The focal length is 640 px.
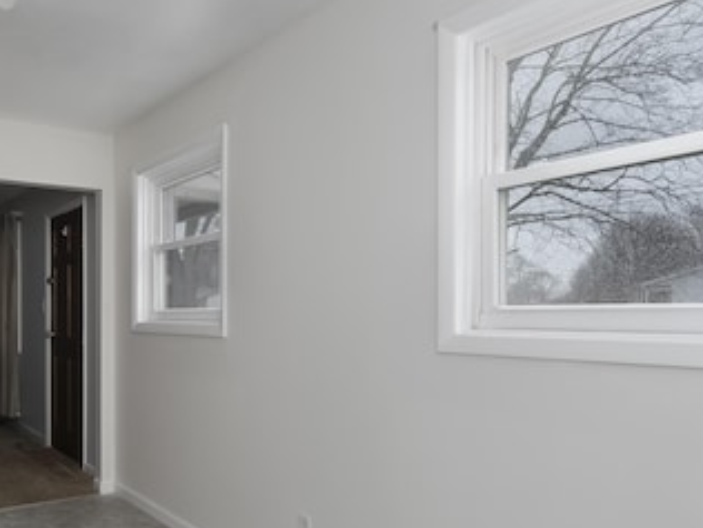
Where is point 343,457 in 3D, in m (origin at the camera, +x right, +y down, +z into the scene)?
(-0.04, 0.75, 2.44)

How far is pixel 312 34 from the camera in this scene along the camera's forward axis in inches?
106

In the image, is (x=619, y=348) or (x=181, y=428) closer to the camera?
(x=619, y=348)

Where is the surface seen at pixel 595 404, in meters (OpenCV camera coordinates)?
(0.61, 0.37, 1.77)

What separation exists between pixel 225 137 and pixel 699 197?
209 centimetres

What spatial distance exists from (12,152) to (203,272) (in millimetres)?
1568

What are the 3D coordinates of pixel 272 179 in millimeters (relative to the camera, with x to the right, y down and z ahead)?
(-370, -370, 2871)

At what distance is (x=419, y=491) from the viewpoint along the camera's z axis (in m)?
2.17

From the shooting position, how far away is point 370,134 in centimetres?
241

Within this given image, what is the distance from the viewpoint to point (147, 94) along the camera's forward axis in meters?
3.55

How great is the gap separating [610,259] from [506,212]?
35cm

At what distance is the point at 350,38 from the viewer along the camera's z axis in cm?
252

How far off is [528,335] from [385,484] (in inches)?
30.0

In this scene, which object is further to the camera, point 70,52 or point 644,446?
point 70,52

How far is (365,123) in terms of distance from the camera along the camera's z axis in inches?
95.8

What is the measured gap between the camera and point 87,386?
14.5 ft

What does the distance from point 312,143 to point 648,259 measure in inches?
52.7

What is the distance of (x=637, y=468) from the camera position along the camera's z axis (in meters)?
1.68

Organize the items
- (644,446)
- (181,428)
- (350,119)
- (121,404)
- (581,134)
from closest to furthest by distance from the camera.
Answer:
(644,446) → (581,134) → (350,119) → (181,428) → (121,404)

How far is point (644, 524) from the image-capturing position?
5.45ft

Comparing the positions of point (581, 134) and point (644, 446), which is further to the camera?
point (581, 134)

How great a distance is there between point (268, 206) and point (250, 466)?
121cm

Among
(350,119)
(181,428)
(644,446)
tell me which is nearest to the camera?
(644,446)
